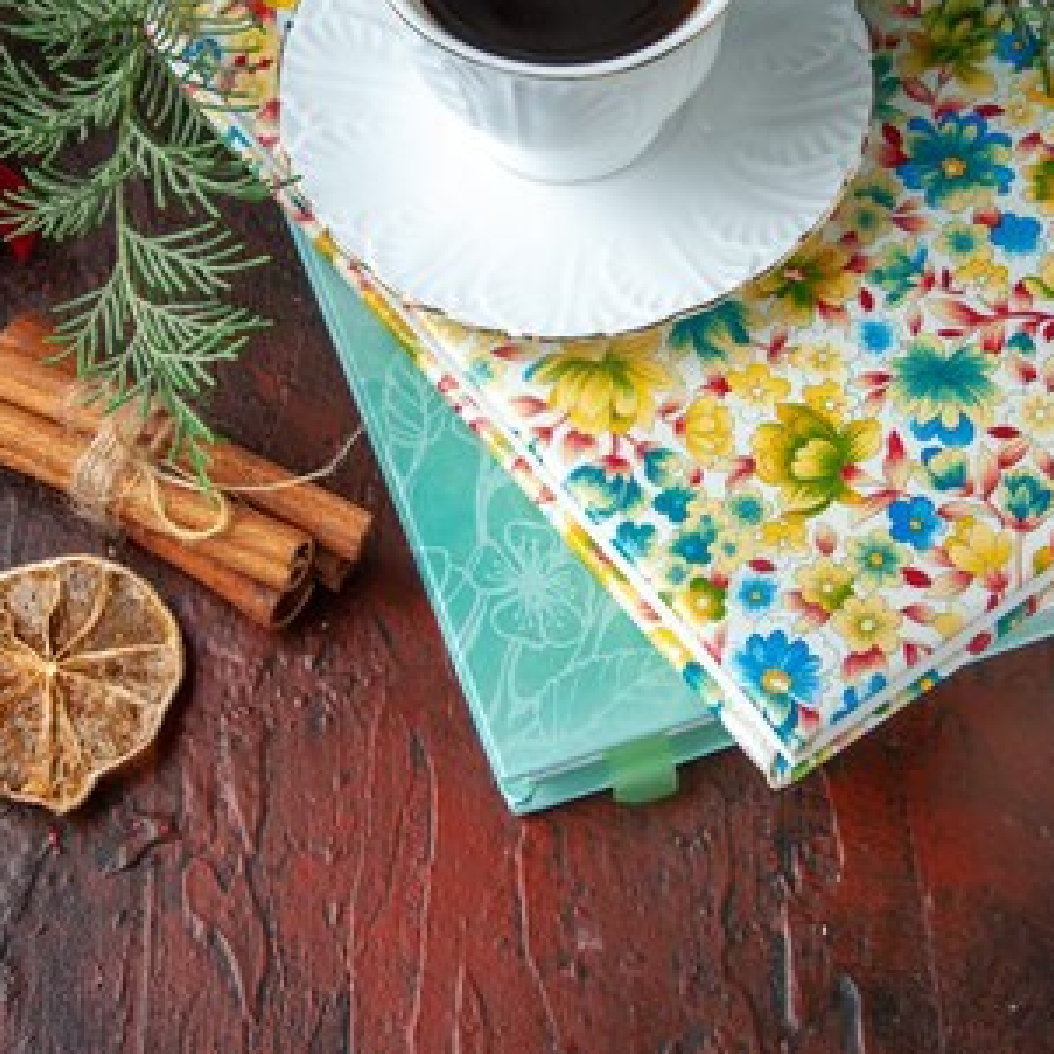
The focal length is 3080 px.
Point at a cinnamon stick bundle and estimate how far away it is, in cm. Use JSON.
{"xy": [148, 498], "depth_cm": 72.7}
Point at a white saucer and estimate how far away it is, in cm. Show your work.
Position in the image: (576, 225)
Edges: (295, 169), (856, 155)
Span in pixels = sqrt((856 - 295)**2 + (169 - 155)**2) = 561 px
Real span ~ 12.9 cm
Depth = focal length * real span / span in pixels = 3080 * 12.9 / 561 = 70.8 cm
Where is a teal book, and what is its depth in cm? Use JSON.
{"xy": [604, 670], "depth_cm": 70.9}
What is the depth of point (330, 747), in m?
0.73
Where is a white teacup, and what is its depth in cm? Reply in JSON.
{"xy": [653, 71], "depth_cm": 65.6}
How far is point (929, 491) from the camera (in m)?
0.69
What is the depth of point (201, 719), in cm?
72.9
